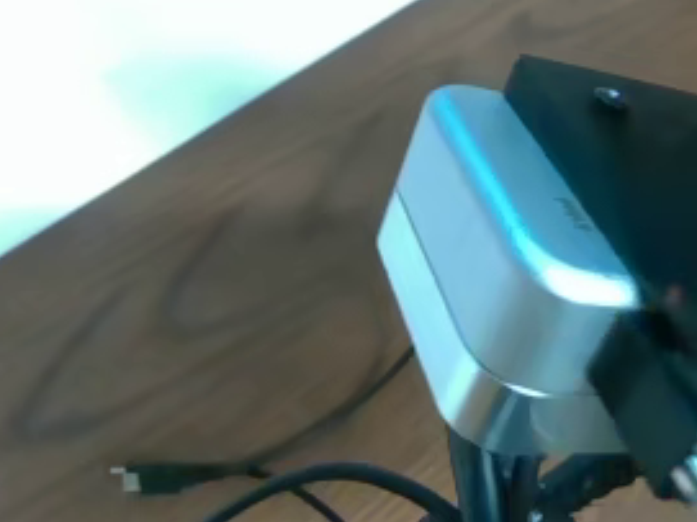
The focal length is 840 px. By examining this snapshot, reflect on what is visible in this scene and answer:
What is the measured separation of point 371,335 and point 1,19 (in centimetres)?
24.5

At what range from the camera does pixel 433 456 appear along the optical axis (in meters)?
0.444

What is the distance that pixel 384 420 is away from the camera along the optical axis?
18.00 inches

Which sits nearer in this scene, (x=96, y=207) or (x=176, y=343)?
(x=176, y=343)

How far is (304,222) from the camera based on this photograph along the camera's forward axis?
0.533 m

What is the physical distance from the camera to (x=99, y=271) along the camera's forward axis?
523mm

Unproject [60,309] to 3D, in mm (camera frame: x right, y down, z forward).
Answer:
(-160, 28, 510)

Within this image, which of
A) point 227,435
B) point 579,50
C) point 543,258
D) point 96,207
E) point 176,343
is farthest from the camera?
point 579,50

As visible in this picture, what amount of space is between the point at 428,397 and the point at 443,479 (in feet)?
0.158

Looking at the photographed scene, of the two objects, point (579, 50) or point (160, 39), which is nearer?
point (160, 39)

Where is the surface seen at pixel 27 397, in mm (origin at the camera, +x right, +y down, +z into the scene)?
(-167, 73, 480)

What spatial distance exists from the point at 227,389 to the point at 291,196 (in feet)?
0.444

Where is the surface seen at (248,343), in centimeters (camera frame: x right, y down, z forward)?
(-5.4, 4.7, 48.9)

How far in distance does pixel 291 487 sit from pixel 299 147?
0.755 ft

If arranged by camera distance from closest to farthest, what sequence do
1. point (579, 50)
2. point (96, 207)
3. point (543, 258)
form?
1. point (543, 258)
2. point (96, 207)
3. point (579, 50)

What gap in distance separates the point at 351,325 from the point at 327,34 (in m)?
0.228

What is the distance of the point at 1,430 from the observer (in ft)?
1.544

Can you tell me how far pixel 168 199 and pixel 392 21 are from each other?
0.217 metres

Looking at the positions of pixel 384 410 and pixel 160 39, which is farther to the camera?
pixel 160 39

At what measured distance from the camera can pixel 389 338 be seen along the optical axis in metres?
0.484

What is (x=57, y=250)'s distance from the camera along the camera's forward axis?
533mm

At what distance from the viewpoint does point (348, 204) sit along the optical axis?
0.539m

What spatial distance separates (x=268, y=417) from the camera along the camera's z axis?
18.25 inches
